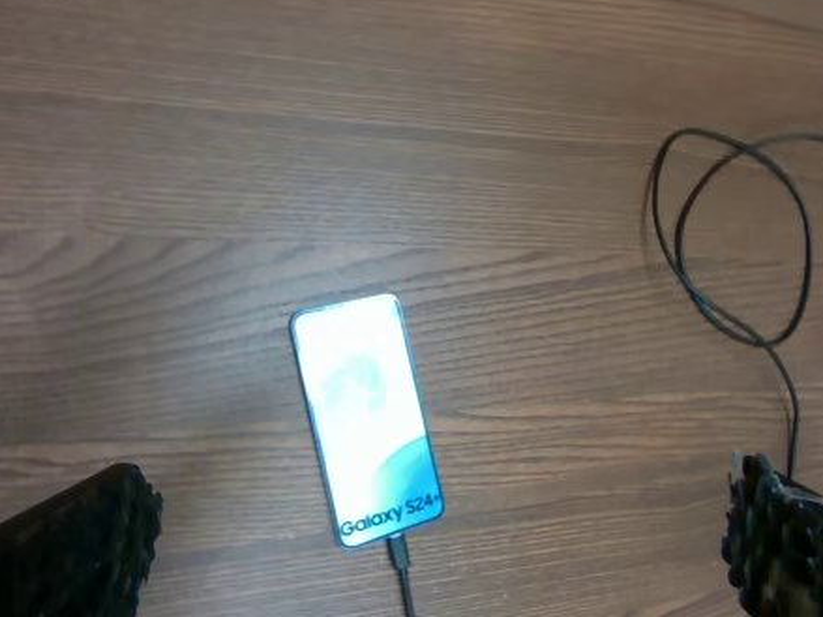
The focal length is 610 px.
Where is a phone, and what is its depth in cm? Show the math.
Position in the image: (347, 334)
Opposite edges: (342, 304), (393, 532)
Size in the image = sqrt((393 - 342)^2 + (532 - 304)^2) = 234 px
Real size ≈ 15.7 cm
Distance from the camera = focal length * real size / size in the image = 610 * 15.7 / 234 = 40.9 cm
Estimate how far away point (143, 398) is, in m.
0.370
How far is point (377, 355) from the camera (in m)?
0.418
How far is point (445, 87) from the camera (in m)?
0.481
